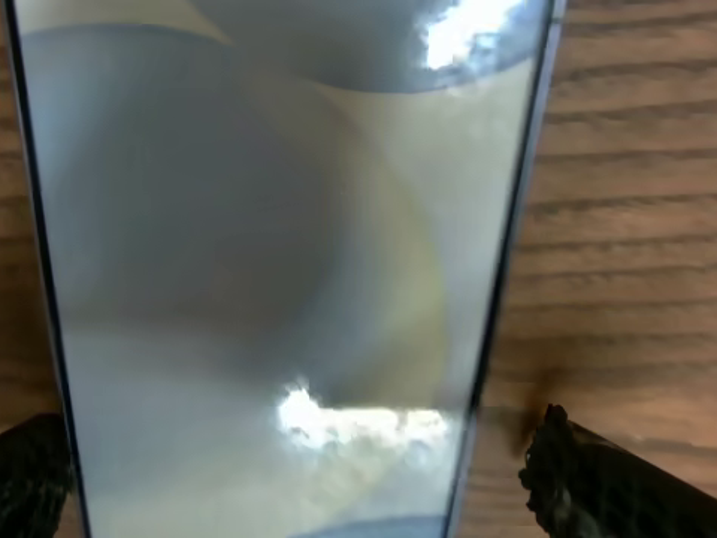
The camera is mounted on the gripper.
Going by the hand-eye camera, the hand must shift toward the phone up.
